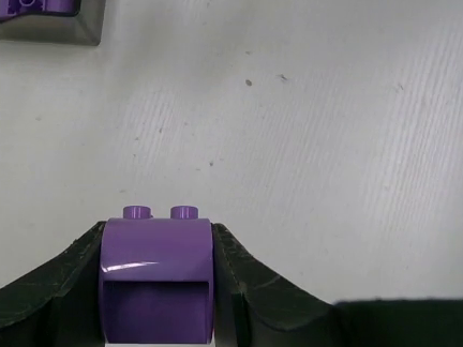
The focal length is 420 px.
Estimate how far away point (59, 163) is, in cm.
34.3
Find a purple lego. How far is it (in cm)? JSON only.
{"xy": [157, 260], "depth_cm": 12.0}
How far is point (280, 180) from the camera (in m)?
0.32
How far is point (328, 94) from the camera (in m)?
0.32
